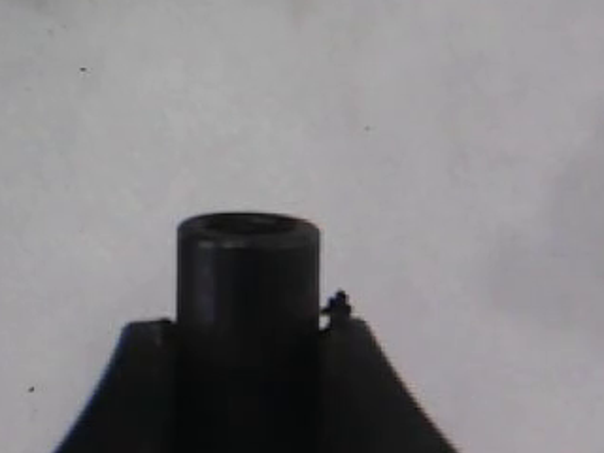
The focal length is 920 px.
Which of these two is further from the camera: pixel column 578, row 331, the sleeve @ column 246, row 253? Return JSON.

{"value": "pixel column 578, row 331"}

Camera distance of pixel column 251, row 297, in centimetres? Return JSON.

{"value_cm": 10.5}

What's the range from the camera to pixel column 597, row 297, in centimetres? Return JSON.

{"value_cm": 29.8}

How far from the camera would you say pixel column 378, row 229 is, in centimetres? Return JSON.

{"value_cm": 30.4}

